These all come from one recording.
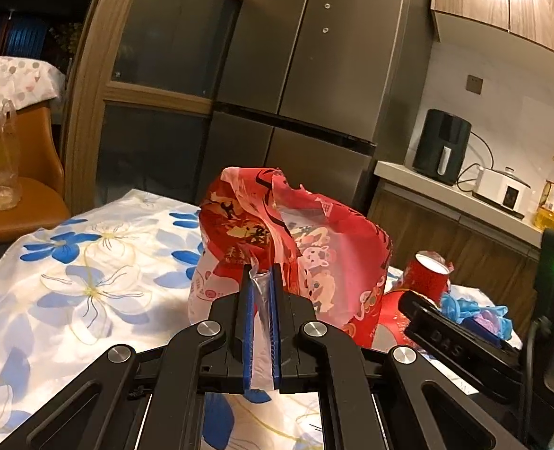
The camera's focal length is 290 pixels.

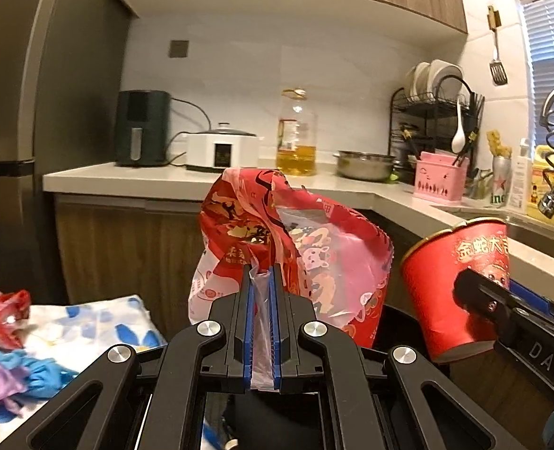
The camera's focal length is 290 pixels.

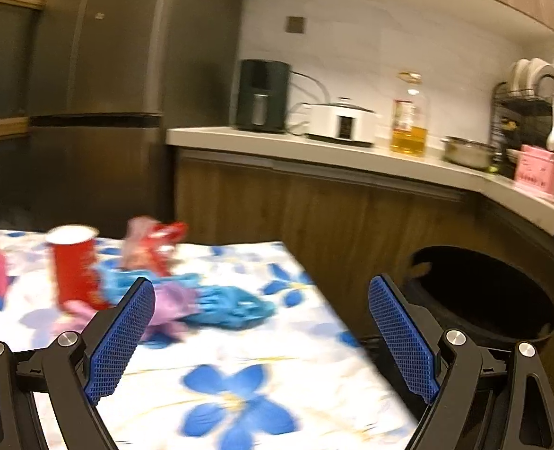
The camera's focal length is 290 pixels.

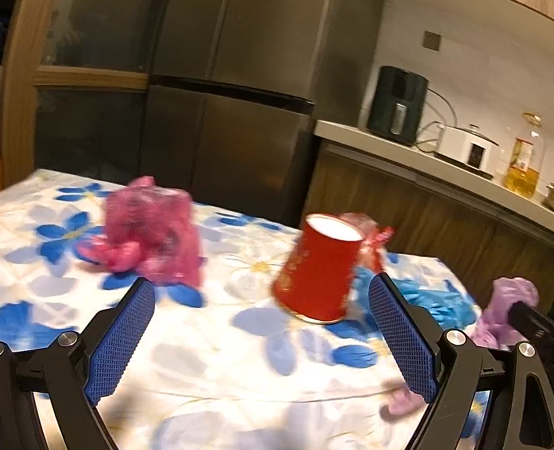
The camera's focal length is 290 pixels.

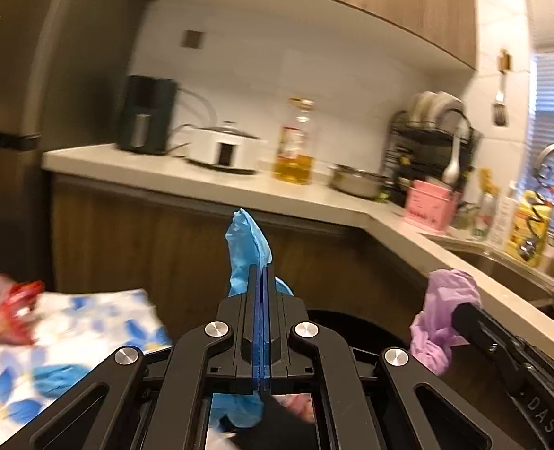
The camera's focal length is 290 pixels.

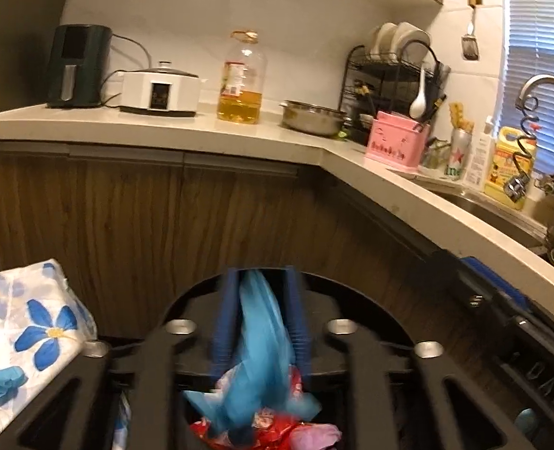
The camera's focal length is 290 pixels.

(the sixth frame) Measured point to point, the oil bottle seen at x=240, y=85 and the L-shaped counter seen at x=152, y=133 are 43.9 centimetres apart.
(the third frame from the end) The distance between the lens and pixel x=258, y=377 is 18.1 centimetres.
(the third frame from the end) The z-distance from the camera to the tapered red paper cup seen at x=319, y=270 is 23.3 centimetres.
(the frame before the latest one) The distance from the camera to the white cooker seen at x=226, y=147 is 93.4 centimetres.
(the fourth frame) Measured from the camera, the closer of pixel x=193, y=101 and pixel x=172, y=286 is pixel x=172, y=286.
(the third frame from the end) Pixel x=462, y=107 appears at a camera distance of 103.8 centimetres.
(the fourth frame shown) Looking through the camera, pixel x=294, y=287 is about 24.9 centimetres away.
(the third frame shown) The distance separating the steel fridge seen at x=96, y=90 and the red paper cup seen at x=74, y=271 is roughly 75.8 centimetres.
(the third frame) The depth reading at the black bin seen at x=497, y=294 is 32.8 centimetres.
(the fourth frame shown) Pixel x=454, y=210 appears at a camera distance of 72.4 centimetres.
